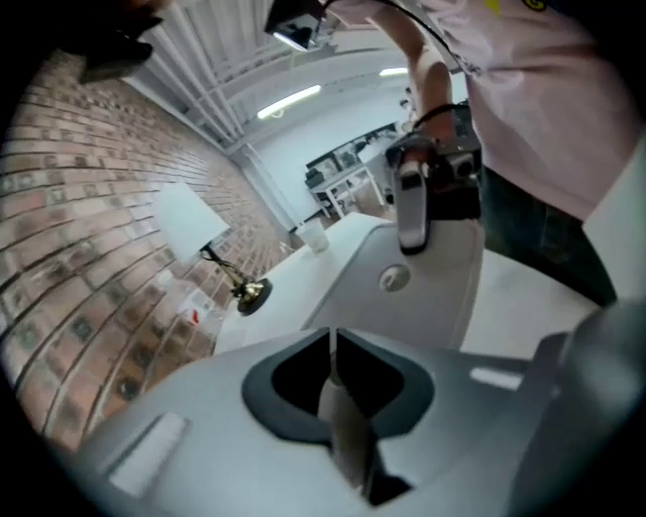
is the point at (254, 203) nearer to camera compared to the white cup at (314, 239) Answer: No
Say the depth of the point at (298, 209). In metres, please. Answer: 3.595 m
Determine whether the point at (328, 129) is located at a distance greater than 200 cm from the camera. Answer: Yes
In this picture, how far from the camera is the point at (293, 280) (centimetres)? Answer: 39.8 cm
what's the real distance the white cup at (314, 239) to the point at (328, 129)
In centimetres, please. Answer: 399.1 cm
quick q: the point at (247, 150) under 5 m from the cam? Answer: Yes
